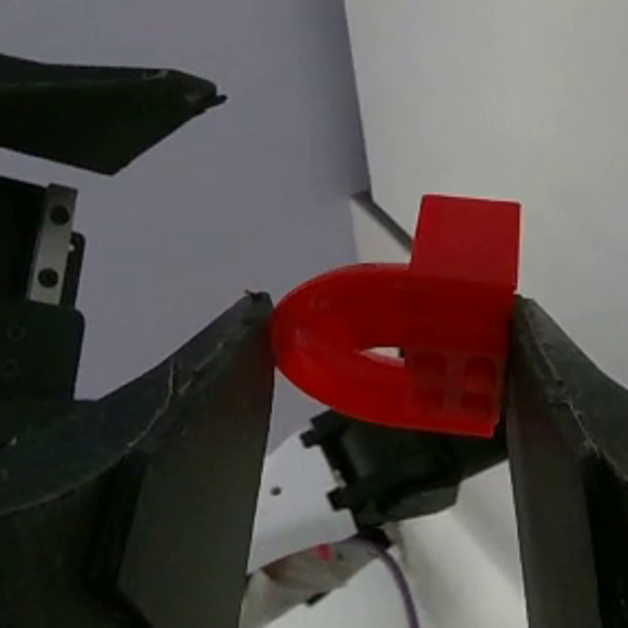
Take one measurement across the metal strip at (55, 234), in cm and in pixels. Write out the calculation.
Physical size ≈ 3.6 cm
Opposite edges: (43, 301), (64, 187)
Size in pixels = √((64 - 43)² + (301 - 187)²) = 116 px
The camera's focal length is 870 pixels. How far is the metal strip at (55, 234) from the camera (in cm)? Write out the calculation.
Distance from the camera = focal length × physical size / size in pixels = 870 × 3.6 / 116 = 27.0 cm
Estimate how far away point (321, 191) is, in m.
0.839
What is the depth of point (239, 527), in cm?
12.0
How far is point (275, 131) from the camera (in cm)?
79.2
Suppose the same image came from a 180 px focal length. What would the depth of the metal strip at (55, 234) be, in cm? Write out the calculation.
Distance from the camera = focal length × physical size / size in pixels = 180 × 3.6 / 116 = 5.6 cm
